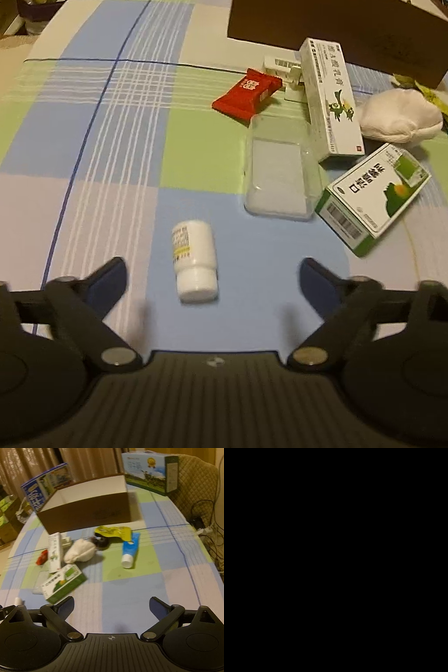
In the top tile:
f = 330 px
How long is the small white bottle at (193, 261) at its longest point in cm? Digits only.
5.4
Give me the width of the small white bottle at (193, 261), please. Use cm. Digits only.
2.6
Quick one: the small white bottle at (193, 261) or the green medicine box at (373, 199), which is farther out from the camera?
green medicine box
